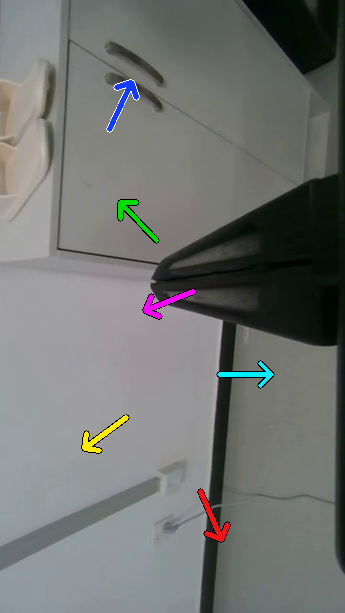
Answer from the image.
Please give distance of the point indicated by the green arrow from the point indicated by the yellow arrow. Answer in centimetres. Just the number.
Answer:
49.4
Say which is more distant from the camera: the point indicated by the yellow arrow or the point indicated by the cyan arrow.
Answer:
point indicated by the cyan arrow
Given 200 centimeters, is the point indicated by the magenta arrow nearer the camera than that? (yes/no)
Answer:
yes
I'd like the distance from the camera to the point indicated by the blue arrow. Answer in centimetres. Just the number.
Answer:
35.1
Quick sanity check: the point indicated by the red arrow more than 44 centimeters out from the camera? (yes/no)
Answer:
yes
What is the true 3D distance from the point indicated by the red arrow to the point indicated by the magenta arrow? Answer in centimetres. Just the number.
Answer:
76.6
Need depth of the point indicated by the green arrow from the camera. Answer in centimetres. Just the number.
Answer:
35.2
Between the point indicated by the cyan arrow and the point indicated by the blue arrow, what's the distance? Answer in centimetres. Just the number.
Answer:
72.9
